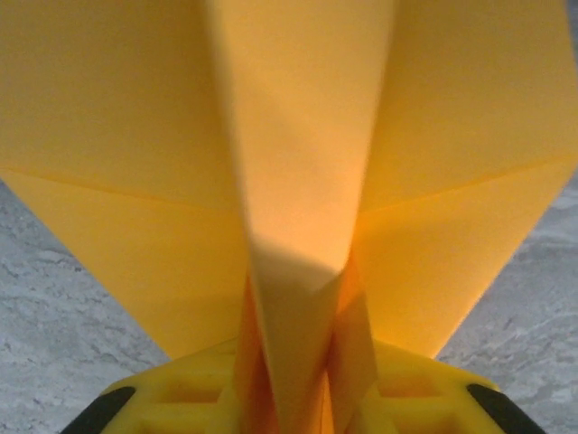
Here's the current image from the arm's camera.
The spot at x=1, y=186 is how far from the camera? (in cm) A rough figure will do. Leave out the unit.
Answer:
9
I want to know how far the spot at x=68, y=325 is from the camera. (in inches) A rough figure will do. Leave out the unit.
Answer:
4
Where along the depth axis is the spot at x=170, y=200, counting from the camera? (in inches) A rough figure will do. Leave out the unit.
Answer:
3
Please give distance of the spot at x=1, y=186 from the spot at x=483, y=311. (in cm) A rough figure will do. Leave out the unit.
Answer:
12
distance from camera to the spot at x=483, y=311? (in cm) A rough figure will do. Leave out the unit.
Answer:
9
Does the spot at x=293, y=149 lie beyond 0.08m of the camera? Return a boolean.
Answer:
False
